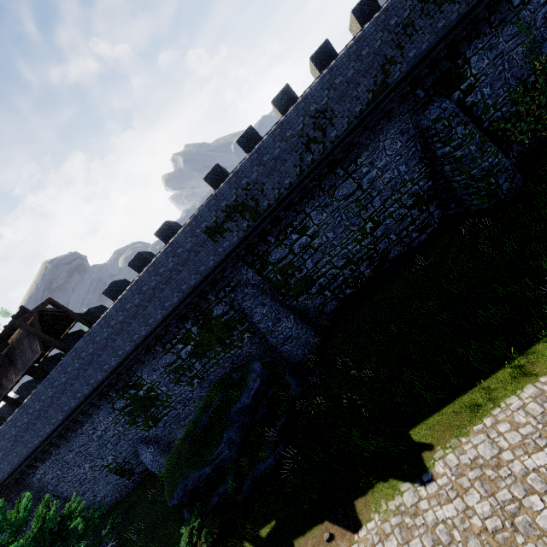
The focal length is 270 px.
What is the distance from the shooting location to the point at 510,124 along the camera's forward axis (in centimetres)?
1383

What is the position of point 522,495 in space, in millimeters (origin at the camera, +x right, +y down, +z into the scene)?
(6273, 5585, 6887)

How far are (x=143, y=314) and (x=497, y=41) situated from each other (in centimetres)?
2218

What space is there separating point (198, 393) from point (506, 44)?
83.9ft

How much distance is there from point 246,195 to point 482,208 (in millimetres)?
11998

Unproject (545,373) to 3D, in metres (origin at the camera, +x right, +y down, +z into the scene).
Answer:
(8.12, 2.97, 8.16)

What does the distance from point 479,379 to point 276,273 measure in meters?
10.3

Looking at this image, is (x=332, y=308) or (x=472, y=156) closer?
(x=472, y=156)

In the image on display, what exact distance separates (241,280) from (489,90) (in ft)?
51.5

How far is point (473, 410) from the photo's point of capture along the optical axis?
889cm

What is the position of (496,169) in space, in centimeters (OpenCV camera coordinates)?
(1052, -491, 1292)

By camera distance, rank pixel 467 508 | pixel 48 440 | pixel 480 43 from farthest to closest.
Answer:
pixel 48 440
pixel 480 43
pixel 467 508

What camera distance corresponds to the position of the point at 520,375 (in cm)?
859

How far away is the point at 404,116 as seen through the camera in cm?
1337

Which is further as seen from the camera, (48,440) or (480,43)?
(48,440)

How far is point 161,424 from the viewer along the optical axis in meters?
19.9

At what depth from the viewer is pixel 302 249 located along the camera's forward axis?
1559 cm

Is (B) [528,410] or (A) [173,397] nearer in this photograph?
(B) [528,410]

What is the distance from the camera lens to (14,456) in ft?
62.7

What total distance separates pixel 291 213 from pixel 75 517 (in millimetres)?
19328

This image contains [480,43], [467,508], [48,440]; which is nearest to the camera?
[467,508]

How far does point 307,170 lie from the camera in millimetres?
13414

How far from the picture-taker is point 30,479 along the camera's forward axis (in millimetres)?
20891
